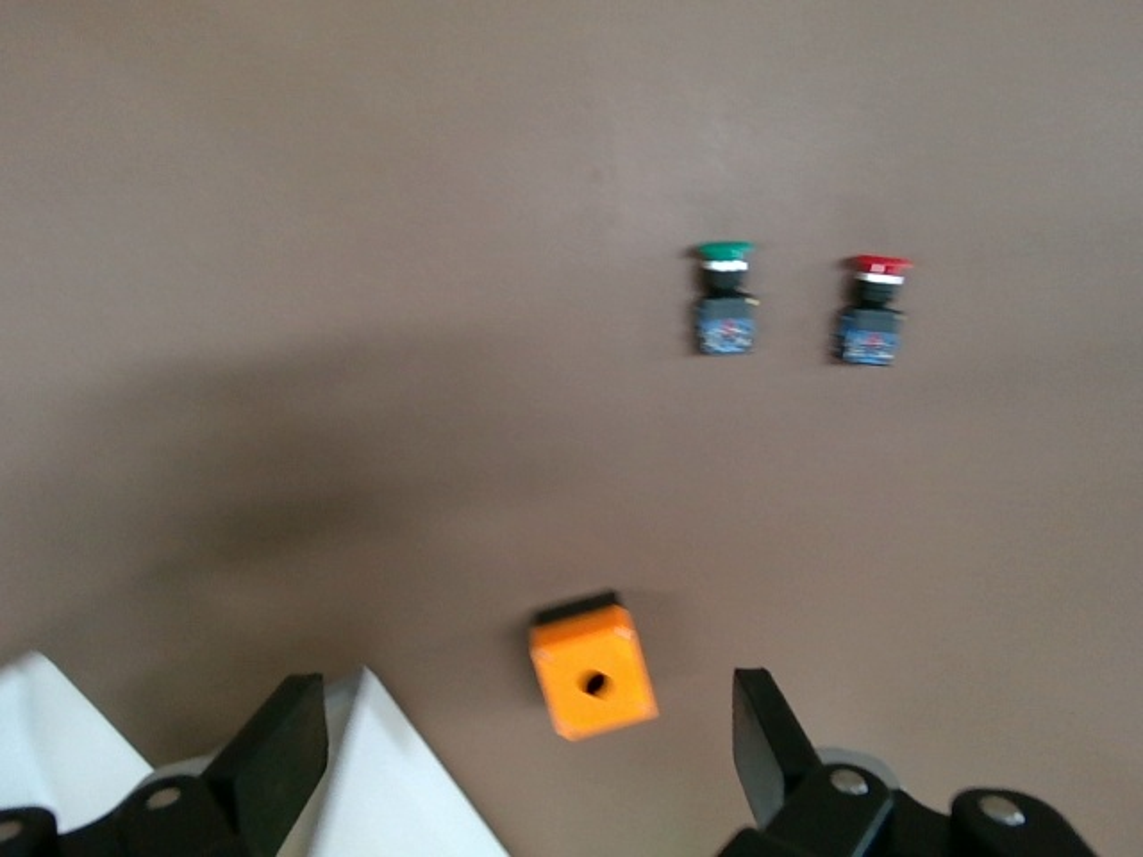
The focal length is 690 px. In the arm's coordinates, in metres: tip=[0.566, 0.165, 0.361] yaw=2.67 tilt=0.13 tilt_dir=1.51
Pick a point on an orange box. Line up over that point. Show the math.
Orange box: at (590, 665)
Going straight down, the gripper lands at: (531, 399)
Offset right in the image ≈ 0.038 m
Offset up in the image ≈ -0.187 m
Image right, in the arm's axes = (cos(yaw), sin(yaw)) = (cos(2.67), sin(2.67)) = (-0.891, 0.454)
Image up, in the arm's axes = (-sin(yaw), cos(yaw)) = (-0.454, -0.891)
Move = offset right · image right + offset up · image up = 0.038 · (-0.891, 0.454) + (-0.187) · (-0.454, -0.891) = (0.051, 0.184) m
Target = tip + move = (0.566, 0.165) + (0.051, 0.184) = (0.617, 0.349) m
Distance to move = √(0.051² + 0.184²) = 0.191 m
Already lined up (within 0.02 m)? 0.191 ≥ 0.02, so no
